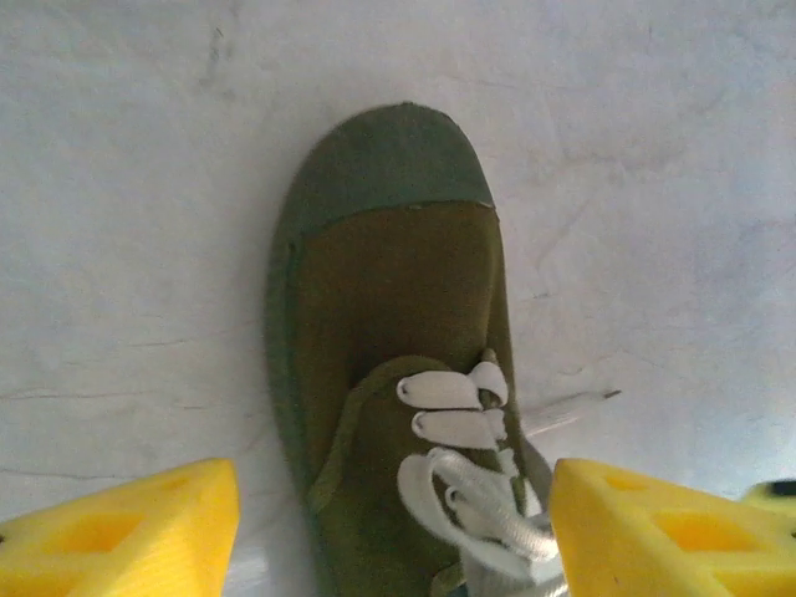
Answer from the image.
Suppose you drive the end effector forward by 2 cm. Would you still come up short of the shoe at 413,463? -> yes
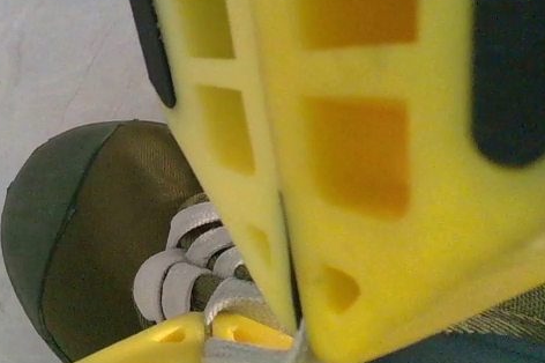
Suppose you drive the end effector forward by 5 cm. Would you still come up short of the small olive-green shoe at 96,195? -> yes
